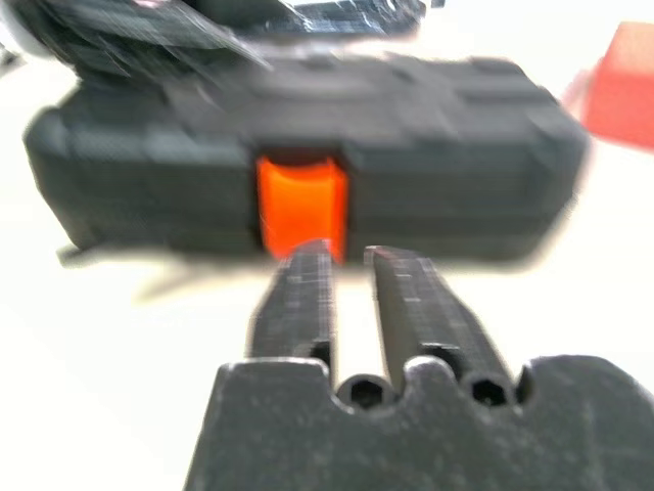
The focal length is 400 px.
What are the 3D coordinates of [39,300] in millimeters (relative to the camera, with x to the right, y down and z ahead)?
(-124, 24, 173)

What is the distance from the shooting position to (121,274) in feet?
0.615

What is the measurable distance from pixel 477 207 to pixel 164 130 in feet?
0.430

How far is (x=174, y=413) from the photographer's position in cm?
13.6

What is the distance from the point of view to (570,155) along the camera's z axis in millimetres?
159

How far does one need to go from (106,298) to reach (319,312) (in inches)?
5.63

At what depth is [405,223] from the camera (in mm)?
172

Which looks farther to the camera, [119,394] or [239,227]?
[239,227]

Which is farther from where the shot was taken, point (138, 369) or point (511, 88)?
point (511, 88)

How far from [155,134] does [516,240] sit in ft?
0.524

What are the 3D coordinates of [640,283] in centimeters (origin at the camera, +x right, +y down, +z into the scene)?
(15.2, 1.9, 19.2)

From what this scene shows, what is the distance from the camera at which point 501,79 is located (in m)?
0.197

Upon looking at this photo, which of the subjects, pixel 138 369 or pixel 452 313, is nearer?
pixel 452 313

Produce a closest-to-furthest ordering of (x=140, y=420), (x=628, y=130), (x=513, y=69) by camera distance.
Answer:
1. (x=140, y=420)
2. (x=513, y=69)
3. (x=628, y=130)

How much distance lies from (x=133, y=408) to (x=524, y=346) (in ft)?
0.487

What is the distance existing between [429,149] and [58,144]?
0.144m

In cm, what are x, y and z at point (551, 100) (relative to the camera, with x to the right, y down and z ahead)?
(10.4, -6.5, 18.2)

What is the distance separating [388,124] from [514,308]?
0.317ft

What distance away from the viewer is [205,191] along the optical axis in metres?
0.161

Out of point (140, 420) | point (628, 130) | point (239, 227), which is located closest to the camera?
point (140, 420)

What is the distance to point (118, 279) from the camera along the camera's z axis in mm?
185

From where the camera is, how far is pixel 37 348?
0.154 m

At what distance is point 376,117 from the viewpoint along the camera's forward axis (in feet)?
0.538
